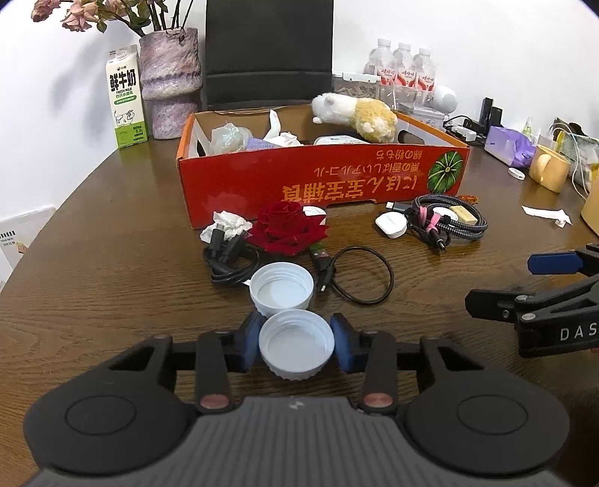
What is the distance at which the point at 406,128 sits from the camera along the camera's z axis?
39.4cm

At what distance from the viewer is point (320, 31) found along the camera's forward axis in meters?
0.429

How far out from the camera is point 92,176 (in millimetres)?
392

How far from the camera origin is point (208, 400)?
0.059 m

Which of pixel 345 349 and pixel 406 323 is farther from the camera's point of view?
pixel 406 323

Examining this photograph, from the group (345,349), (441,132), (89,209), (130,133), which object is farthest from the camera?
(130,133)

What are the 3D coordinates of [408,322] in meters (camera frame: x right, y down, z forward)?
(0.076, 0.049, 0.176)

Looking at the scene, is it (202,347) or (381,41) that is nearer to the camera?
(202,347)

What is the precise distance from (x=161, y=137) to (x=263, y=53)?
0.912 ft

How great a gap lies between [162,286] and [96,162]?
2.163 ft

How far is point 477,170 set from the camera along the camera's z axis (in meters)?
0.427

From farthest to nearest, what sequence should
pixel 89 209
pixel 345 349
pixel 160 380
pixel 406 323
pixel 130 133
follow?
pixel 130 133 → pixel 89 209 → pixel 406 323 → pixel 345 349 → pixel 160 380

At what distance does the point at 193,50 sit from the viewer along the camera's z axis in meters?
0.433

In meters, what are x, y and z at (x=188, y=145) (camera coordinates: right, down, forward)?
(-0.109, -0.106, 0.253)

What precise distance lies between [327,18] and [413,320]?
56.0 centimetres

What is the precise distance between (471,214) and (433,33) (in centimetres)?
63.8

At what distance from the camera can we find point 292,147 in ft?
0.743

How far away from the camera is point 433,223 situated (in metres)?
0.243

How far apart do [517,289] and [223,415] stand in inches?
10.31

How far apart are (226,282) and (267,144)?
0.236 m

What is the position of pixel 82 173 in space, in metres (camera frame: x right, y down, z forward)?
(-0.612, -0.222, 0.606)

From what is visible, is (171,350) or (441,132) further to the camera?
(441,132)

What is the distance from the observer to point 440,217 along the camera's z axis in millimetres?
243
